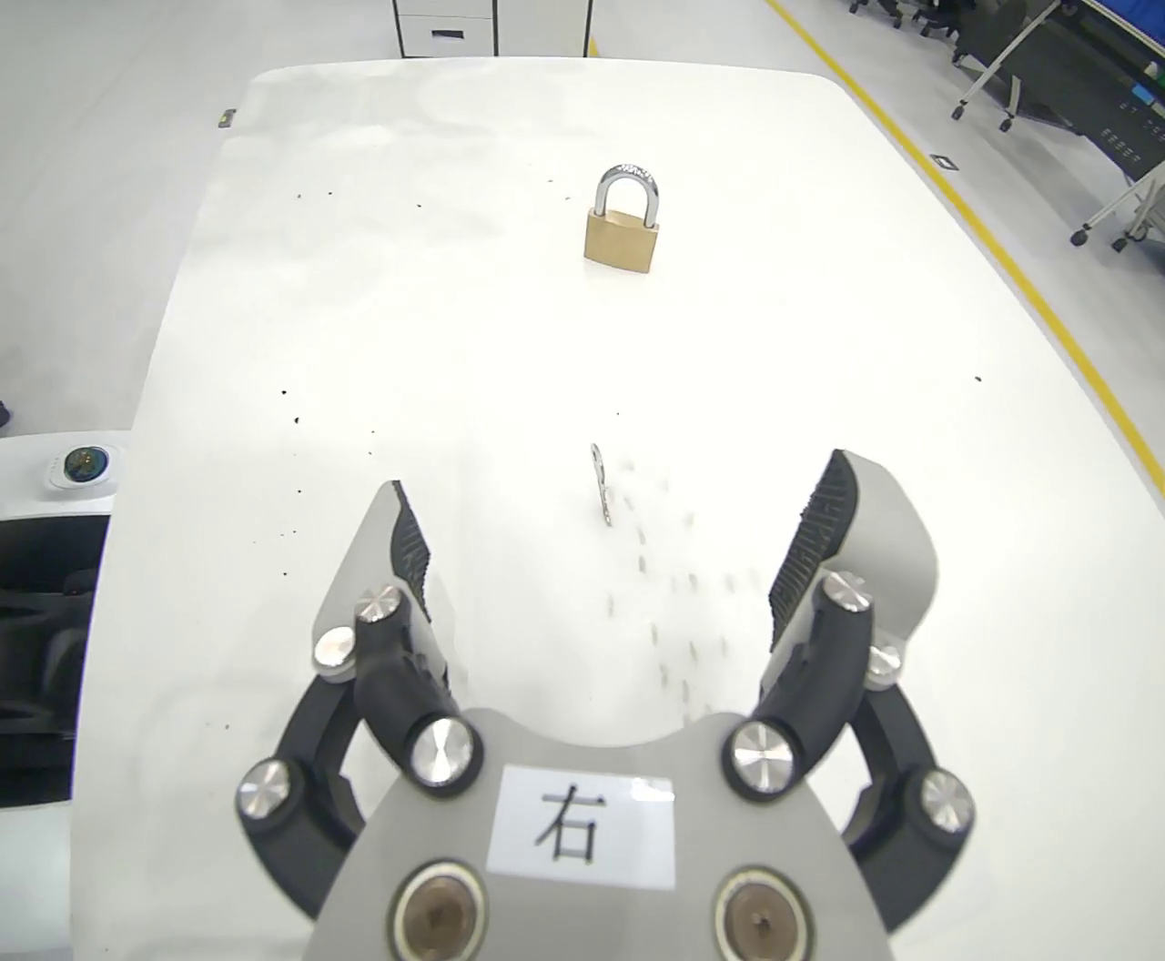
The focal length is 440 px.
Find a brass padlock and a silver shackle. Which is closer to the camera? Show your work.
Brass padlock: pixel (621, 241), depth: about 26.6 cm
Silver shackle: pixel (624, 171), depth: about 24.0 cm
Comparison: 24.0 < 26.6
Closer: silver shackle
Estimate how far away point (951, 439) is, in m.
0.247
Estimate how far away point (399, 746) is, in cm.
6.0
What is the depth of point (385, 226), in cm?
28.4
